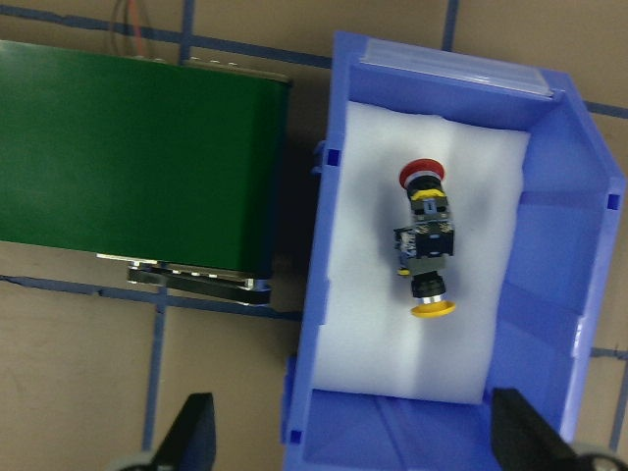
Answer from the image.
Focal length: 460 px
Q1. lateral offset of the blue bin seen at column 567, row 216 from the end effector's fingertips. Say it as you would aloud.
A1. Right by eighteen centimetres.

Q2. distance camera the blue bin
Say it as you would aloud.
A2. Thirty-five centimetres.

